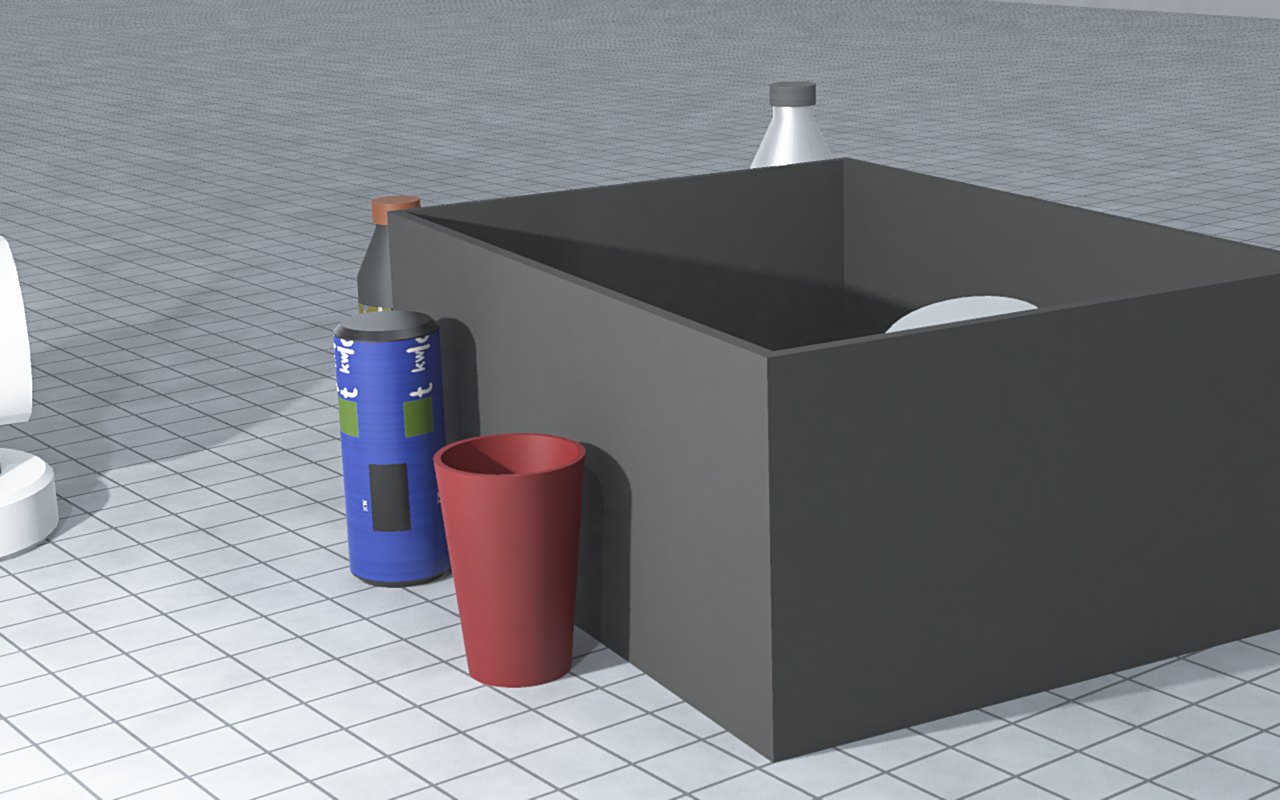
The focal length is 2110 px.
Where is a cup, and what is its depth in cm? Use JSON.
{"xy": [514, 552], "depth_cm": 91.9}
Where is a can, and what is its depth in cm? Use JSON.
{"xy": [392, 446], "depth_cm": 104.9}
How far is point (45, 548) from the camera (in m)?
1.150
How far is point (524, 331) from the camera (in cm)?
101.6
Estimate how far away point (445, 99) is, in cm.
302.1
